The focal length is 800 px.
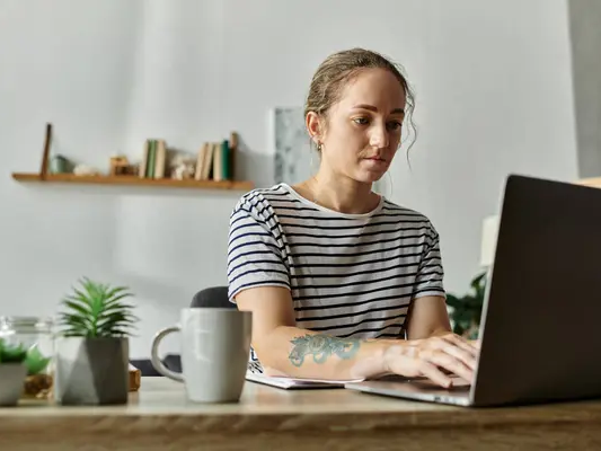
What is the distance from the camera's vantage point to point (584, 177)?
385 cm

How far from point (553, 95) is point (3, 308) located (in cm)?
274

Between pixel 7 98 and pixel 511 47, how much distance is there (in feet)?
7.78

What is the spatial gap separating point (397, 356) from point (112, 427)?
16.2 inches

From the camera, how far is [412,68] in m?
3.84

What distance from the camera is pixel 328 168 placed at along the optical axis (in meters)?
1.52

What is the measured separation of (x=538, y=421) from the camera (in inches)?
27.3

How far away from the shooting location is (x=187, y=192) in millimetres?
3599

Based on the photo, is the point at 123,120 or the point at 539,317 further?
the point at 123,120

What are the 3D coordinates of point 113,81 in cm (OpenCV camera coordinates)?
(-84, -64, 359)

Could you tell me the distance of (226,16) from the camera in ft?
12.1

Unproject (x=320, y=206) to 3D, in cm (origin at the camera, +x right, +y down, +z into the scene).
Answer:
(4, -4, 152)

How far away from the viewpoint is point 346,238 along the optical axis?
1.51m

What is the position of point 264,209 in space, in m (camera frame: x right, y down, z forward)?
(-0.07, -0.03, 1.46)

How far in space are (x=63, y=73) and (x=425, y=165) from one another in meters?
1.70

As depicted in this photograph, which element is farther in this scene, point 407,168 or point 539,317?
point 407,168

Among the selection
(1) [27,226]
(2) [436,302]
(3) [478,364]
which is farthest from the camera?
(1) [27,226]

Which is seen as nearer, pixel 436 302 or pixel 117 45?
pixel 436 302

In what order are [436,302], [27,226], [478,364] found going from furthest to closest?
[27,226], [436,302], [478,364]

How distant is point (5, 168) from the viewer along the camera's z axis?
3476 mm

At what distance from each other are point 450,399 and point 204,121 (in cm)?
304

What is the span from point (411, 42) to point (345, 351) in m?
3.05

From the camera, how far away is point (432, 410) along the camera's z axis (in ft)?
2.22
